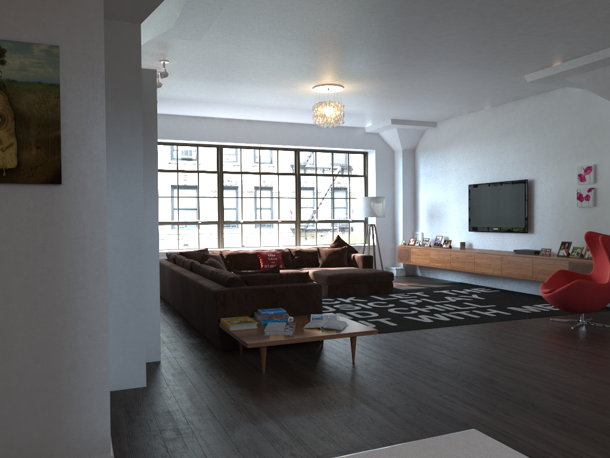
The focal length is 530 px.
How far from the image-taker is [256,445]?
2.75 metres

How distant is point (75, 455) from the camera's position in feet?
7.80

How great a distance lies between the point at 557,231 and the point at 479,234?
1599 mm

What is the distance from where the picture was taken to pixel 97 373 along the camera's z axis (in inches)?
94.8

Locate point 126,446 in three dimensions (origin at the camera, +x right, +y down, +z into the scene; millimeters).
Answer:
(-929, 1130, 2750)

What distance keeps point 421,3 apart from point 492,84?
3212 millimetres

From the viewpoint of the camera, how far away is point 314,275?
26.9ft

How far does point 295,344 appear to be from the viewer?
4.93 meters

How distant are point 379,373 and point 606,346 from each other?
2293mm

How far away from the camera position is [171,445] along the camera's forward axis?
9.04 feet

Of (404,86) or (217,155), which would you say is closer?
(404,86)

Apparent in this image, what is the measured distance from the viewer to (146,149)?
4.33 m

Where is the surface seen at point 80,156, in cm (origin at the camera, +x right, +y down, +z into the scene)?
(-101, -32, 237)

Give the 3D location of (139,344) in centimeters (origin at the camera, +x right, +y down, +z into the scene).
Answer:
(-117, 81, 371)

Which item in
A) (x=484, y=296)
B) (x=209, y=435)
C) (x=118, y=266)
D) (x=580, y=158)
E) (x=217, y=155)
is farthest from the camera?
(x=217, y=155)

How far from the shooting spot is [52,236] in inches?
91.7

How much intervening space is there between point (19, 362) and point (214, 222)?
7.58m

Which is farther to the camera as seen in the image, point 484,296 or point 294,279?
point 484,296

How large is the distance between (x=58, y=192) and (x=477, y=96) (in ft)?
22.9

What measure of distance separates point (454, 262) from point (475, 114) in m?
2.58

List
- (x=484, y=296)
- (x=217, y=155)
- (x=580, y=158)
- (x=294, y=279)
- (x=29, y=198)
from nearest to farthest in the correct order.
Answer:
(x=29, y=198)
(x=294, y=279)
(x=580, y=158)
(x=484, y=296)
(x=217, y=155)

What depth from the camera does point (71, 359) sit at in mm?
2364

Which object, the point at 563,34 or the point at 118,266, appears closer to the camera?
the point at 118,266
